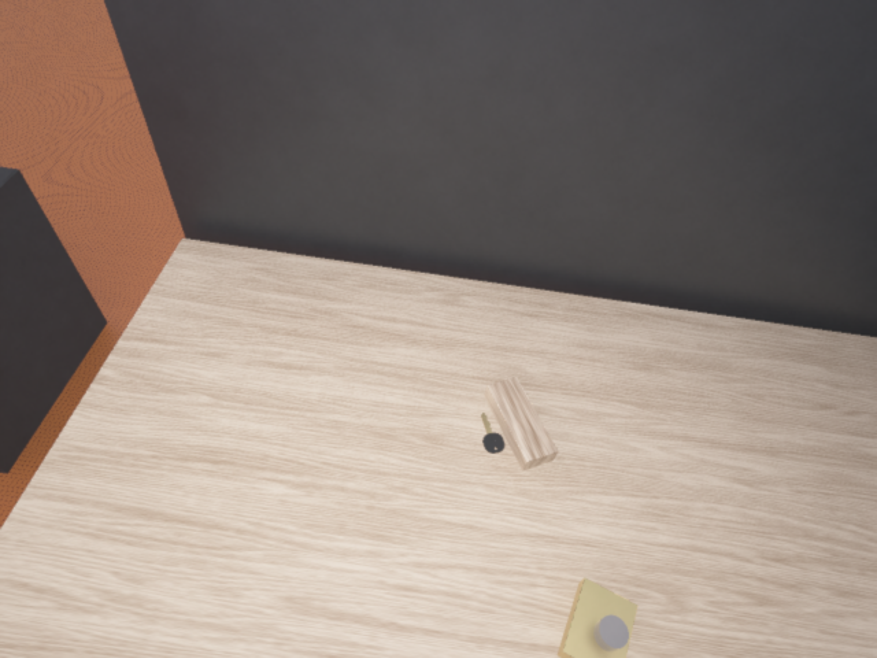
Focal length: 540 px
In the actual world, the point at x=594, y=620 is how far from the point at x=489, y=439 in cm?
about 22.7 cm

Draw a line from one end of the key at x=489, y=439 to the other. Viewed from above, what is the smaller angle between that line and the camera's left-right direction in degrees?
about 76 deg

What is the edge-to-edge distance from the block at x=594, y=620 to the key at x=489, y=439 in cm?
about 16.9 cm

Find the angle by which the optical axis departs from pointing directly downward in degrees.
about 40 deg

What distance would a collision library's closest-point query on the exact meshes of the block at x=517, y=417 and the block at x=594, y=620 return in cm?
about 13.6 cm

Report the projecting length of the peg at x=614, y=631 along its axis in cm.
about 1.8 cm

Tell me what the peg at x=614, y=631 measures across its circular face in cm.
about 2.9 cm

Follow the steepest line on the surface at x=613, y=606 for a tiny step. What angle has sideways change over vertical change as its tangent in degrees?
about 90 deg

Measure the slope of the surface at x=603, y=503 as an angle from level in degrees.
about 0 deg

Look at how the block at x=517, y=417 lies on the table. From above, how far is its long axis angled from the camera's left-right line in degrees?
about 69 deg

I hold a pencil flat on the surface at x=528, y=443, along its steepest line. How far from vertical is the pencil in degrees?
about 89 deg

